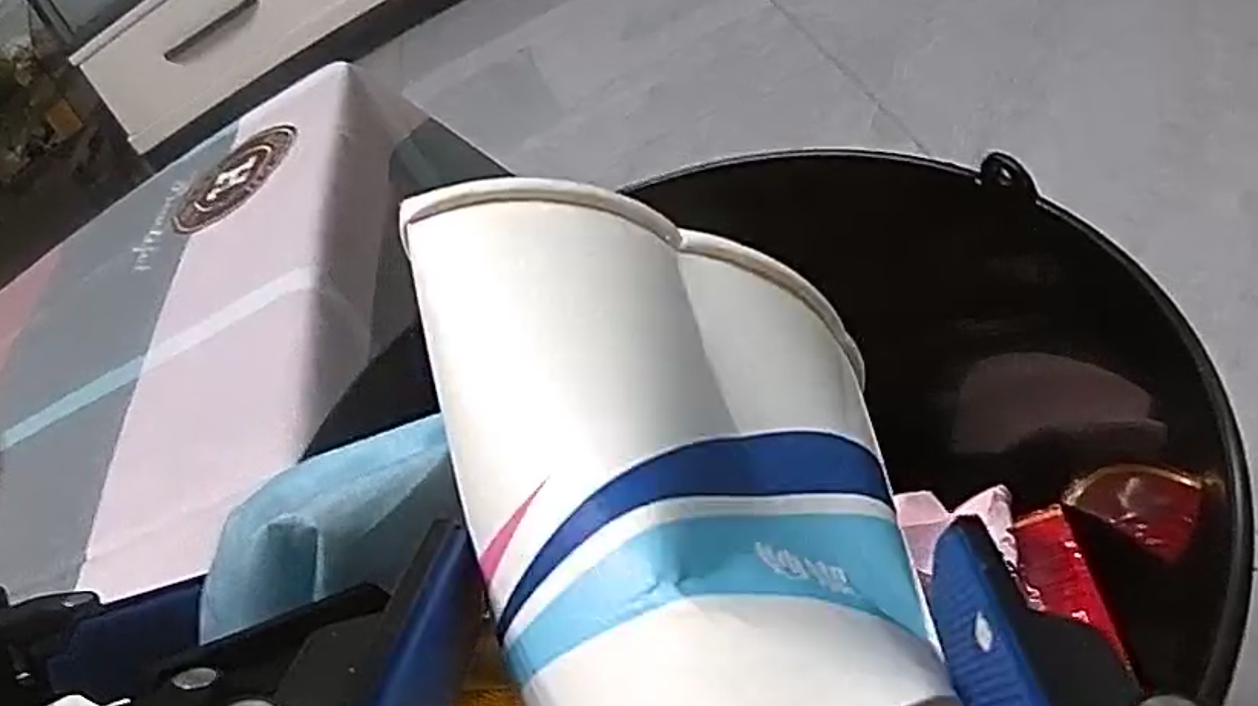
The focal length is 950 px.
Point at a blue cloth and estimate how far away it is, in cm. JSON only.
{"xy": [331, 513], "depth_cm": 14.8}
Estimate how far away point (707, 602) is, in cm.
9.4
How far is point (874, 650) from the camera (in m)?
0.10
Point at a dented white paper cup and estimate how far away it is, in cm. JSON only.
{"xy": [667, 501], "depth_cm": 10.0}
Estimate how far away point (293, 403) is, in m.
0.28
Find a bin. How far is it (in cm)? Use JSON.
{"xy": [1206, 377], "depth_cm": 15.9}
